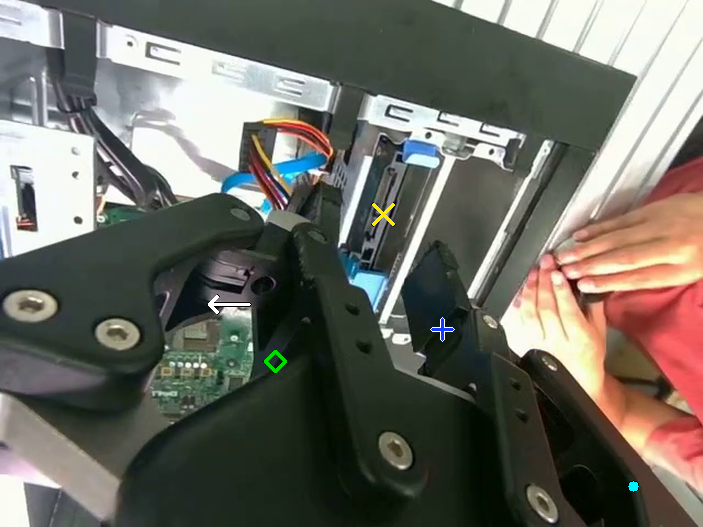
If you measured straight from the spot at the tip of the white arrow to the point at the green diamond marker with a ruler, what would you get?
2.1 cm
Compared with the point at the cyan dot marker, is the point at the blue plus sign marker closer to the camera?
no
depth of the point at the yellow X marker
Estimated at 22.6 cm.
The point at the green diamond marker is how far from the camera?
Looks like 9.9 cm.
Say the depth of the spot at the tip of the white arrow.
Around 10.4 cm.
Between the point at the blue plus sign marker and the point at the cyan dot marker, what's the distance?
Around 6.0 cm, point to point.
